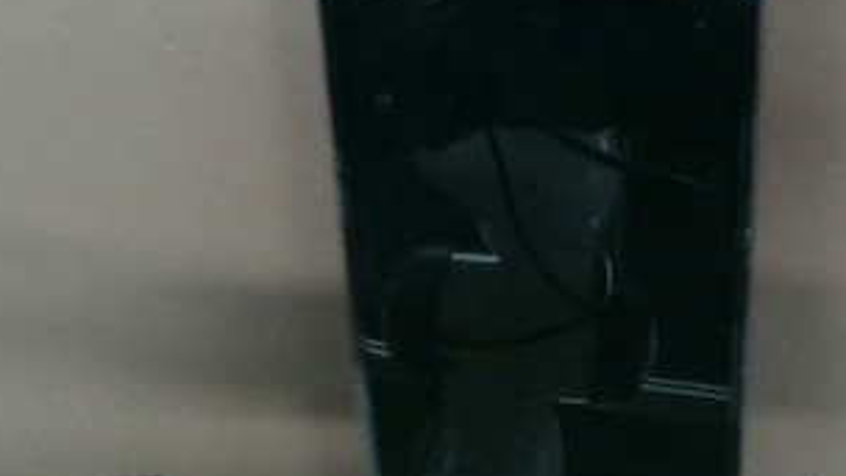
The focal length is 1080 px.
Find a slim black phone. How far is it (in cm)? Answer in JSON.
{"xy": [544, 104], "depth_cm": 17.5}
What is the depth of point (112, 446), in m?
0.216
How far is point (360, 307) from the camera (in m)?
0.188
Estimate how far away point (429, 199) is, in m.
0.181
